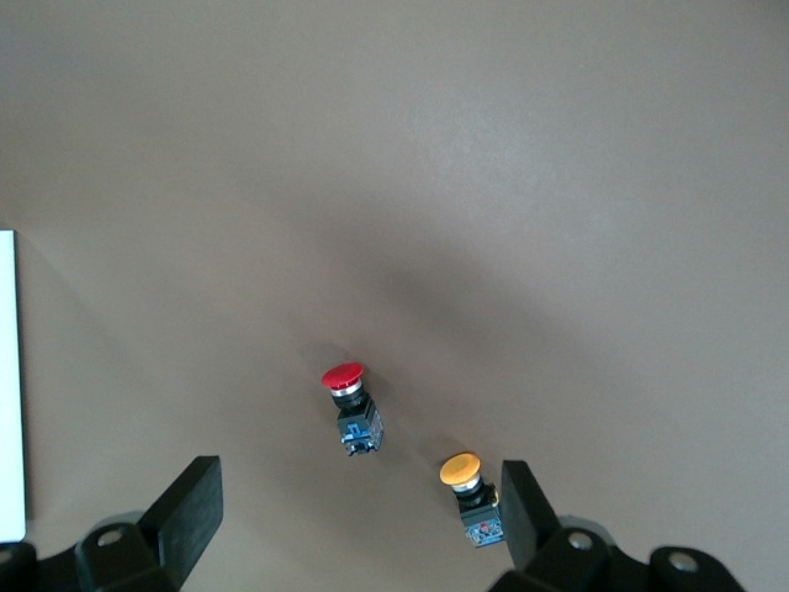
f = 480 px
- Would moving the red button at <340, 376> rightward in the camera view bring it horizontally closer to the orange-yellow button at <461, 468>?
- yes
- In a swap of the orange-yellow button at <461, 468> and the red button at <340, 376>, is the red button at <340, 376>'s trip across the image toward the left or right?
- right
